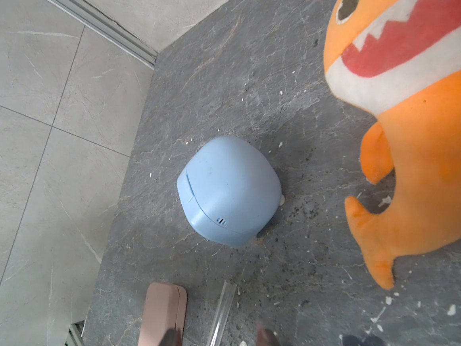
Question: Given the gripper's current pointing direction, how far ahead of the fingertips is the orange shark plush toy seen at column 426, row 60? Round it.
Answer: Approx. 4 inches.

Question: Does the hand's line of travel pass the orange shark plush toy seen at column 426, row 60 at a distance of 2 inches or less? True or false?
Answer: False.

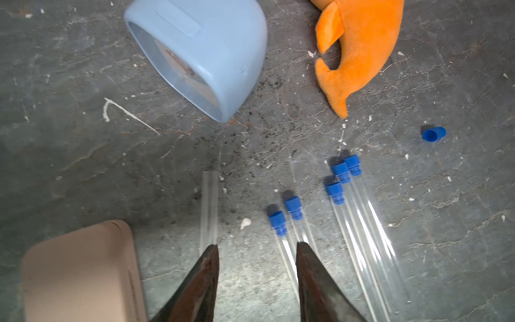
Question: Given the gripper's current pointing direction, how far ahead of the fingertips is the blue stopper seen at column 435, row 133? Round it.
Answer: Approx. 6 inches.

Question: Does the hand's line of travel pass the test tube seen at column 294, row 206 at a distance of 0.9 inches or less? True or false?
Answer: False.

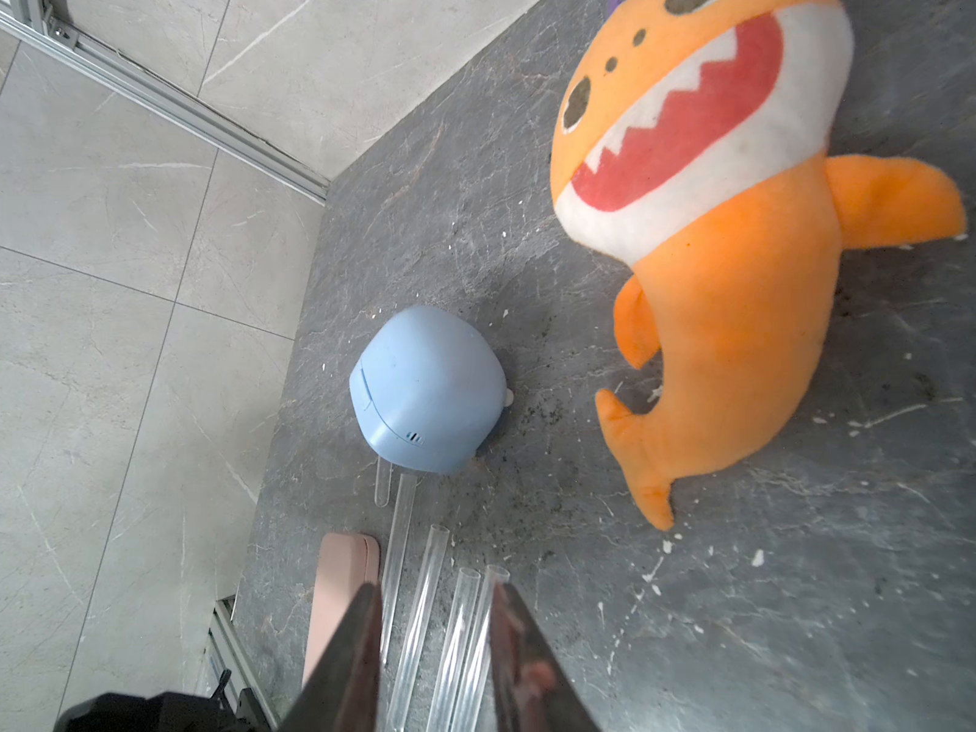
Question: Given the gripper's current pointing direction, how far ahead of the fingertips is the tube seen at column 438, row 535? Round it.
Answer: Approx. 7 inches.

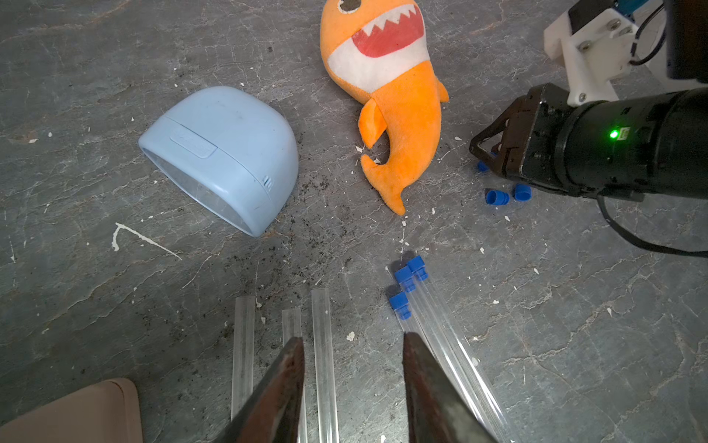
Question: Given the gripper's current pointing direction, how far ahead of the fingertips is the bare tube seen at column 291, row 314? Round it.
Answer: Approx. 4 inches.

